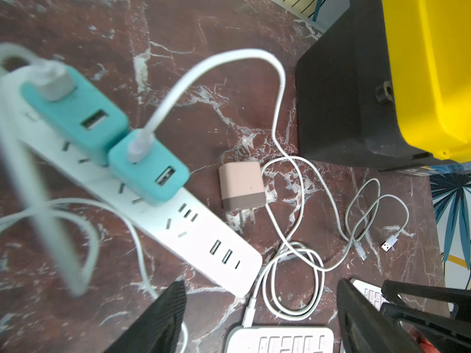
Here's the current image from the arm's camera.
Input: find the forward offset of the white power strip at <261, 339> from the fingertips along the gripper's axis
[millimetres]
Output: Approx. 49 mm.
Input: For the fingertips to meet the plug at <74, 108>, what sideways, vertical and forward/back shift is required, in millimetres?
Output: 93 mm left / 72 mm up / 41 mm forward.
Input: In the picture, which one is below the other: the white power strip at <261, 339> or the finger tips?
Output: The white power strip at <261, 339>.
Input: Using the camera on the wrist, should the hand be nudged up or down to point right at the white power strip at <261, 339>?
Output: Down.
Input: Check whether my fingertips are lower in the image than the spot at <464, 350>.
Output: No.
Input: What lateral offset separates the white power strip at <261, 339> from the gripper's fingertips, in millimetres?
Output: 2 mm right.
